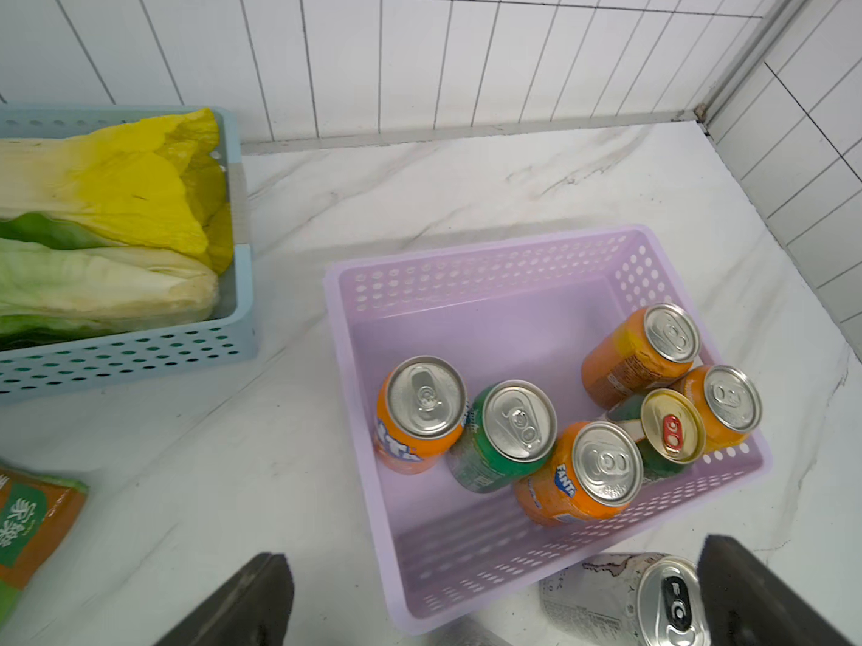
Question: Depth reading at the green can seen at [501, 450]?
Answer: ~266 mm

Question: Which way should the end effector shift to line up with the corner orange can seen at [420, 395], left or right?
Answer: left

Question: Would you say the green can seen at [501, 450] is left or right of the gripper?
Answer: right

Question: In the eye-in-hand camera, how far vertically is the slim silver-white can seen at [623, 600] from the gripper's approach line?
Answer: down by 138 mm

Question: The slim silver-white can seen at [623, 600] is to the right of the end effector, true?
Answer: yep

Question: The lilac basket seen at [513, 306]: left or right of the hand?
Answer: right

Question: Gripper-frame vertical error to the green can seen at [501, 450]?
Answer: down by 95 mm

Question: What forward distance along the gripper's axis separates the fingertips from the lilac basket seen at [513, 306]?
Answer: ~346 mm

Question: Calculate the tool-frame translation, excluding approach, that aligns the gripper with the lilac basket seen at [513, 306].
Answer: right by 46 mm; down by 86 mm

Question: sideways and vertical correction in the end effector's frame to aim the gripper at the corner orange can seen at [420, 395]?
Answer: left by 33 mm; down by 65 mm

